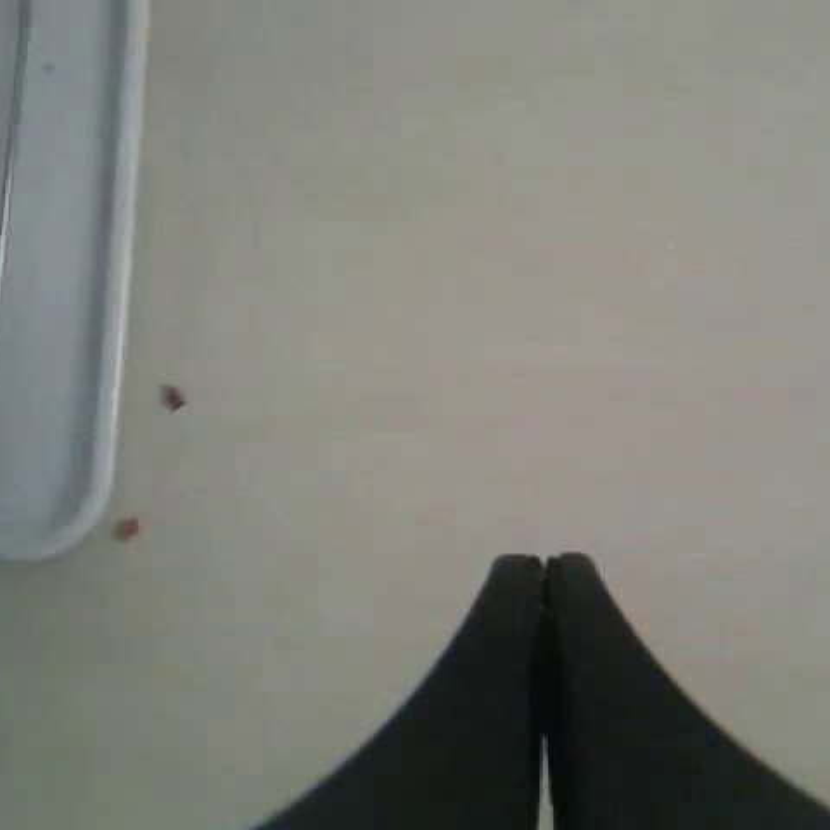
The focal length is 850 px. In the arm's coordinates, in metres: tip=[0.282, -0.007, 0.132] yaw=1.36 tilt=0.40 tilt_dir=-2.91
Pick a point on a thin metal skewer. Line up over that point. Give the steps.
Thin metal skewer: pixel (23, 25)
Where the gripper would land: (614, 491)
Offset right in the image ≈ -0.218 m
Offset up in the image ≈ 0.158 m
Image right, in the arm's axes = (cos(yaw), sin(yaw)) = (cos(1.36), sin(1.36)) = (0.209, 0.978)
Image up, in the arm's axes = (-sin(yaw), cos(yaw)) = (-0.978, 0.209)
Move = offset right · image right + offset up · image up = -0.218 · (0.209, 0.978) + 0.158 · (-0.978, 0.209) = (-0.200, -0.180) m
Target = tip + move = (0.282, -0.007) + (-0.200, -0.180) = (0.082, -0.187) m
Length of the move = √((-0.200)² + (-0.180)²) = 0.269 m
Lined up already (within 0.02 m)? 0.269 ≥ 0.02, so no
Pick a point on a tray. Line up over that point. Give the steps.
Tray: pixel (61, 310)
Where the gripper would land: (614, 491)
Offset right in the image ≈ -0.194 m
Offset up in the image ≈ 0.055 m
Image right, in the arm's axes = (cos(yaw), sin(yaw)) = (cos(1.36), sin(1.36)) = (0.209, 0.978)
Image up, in the arm's axes = (-sin(yaw), cos(yaw)) = (-0.978, 0.209)
Move = offset right · image right + offset up · image up = -0.194 · (0.209, 0.978) + 0.055 · (-0.978, 0.209) = (-0.094, -0.178) m
Target = tip + move = (0.282, -0.007) + (-0.094, -0.178) = (0.188, -0.185) m
Length of the move = √((-0.094)² + (-0.178)²) = 0.201 m
Lined up already (within 0.02 m)? 0.201 ≥ 0.02, so no
